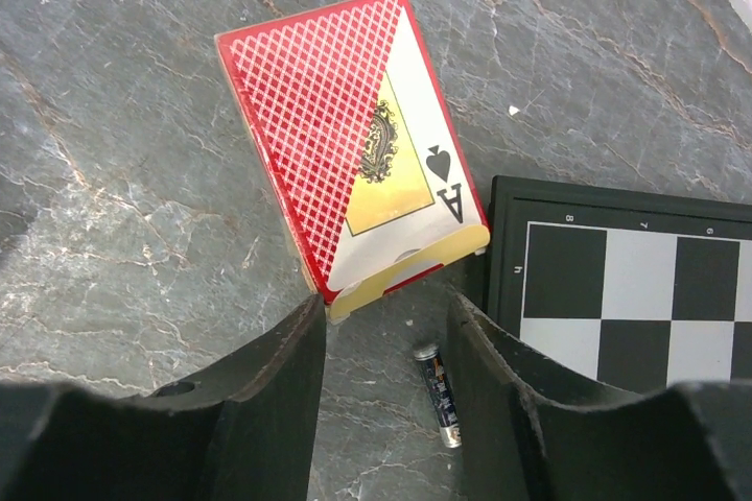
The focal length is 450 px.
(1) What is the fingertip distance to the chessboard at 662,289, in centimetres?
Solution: Distance from the claw tips to the chessboard at 662,289 is estimated at 11.9 cm.
